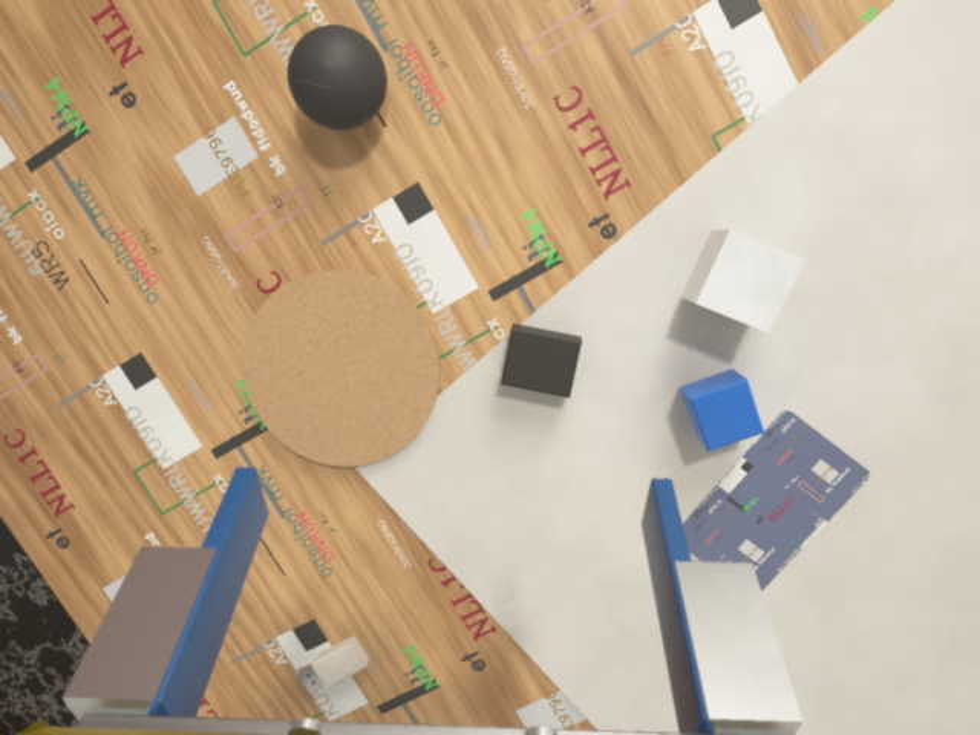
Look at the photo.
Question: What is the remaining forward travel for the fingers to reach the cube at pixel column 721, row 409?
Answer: I'd say 13 centimetres.

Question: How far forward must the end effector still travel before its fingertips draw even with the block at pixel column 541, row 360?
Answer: About 15 centimetres along the axis.

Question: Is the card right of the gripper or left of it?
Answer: Right for the card.

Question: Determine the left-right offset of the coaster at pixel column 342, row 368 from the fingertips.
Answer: Estimate: 7 centimetres left.

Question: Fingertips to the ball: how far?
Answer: It's 20 centimetres.

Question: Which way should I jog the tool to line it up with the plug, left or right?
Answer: Hmm, left.

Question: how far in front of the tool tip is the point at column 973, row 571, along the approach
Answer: 10 centimetres from the fingertips.

